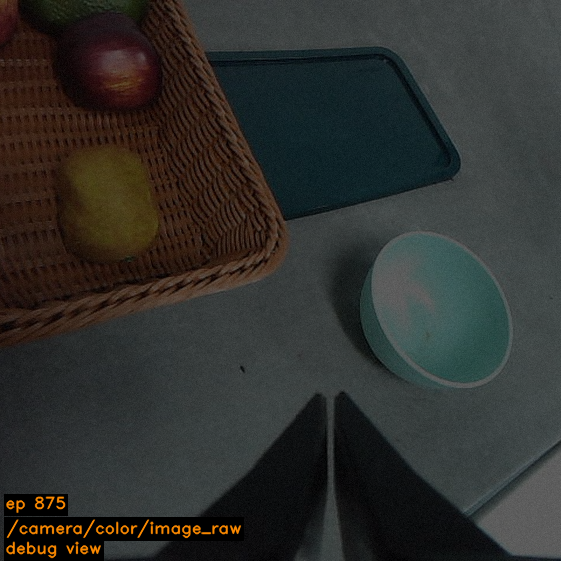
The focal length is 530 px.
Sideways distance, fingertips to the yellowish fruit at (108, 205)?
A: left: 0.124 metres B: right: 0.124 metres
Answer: A
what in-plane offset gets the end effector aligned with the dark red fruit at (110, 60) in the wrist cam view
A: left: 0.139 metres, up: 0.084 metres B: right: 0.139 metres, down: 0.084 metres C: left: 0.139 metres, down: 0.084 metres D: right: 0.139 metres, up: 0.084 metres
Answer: A
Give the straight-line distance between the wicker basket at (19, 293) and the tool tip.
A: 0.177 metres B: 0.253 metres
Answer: B
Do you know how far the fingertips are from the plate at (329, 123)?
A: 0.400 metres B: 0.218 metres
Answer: A
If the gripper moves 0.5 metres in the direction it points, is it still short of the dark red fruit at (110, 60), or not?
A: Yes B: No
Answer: B
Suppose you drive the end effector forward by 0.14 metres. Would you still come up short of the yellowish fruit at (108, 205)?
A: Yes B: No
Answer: A
